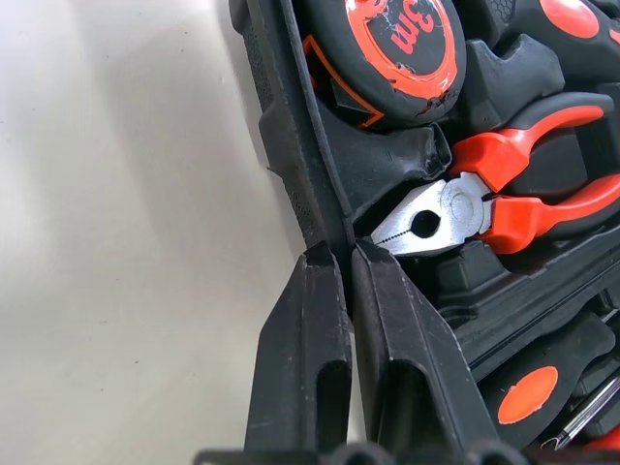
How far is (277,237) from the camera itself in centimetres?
12.3

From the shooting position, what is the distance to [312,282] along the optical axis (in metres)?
0.08

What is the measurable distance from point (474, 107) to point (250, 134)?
0.08m

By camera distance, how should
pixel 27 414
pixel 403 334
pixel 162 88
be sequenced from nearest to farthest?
pixel 403 334, pixel 27 414, pixel 162 88

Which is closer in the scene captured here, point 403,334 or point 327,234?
point 403,334

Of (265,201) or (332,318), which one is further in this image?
(265,201)

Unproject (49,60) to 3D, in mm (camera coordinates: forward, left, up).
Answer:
(98, 68, 45)

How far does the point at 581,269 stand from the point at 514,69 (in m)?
0.08

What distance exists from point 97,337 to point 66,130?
2.16 inches

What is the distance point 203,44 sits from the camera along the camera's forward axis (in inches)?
4.64

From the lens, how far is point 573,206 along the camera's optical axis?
0.455ft

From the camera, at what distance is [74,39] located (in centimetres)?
10.1

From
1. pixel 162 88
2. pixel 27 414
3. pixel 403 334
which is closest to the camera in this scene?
pixel 403 334

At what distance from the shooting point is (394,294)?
0.239 feet

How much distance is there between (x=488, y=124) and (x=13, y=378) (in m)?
0.16

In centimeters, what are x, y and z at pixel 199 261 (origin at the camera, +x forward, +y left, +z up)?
(11.1, 3.2, -0.8)

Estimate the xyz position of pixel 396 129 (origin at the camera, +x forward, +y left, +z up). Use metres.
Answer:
(0.113, -0.026, 0.031)

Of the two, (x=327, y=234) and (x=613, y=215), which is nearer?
(x=327, y=234)

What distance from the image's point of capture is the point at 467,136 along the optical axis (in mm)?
132

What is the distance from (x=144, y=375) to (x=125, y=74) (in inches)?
3.32

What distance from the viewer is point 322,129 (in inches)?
3.68

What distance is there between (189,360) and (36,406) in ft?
0.12

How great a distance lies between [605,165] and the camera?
0.490ft
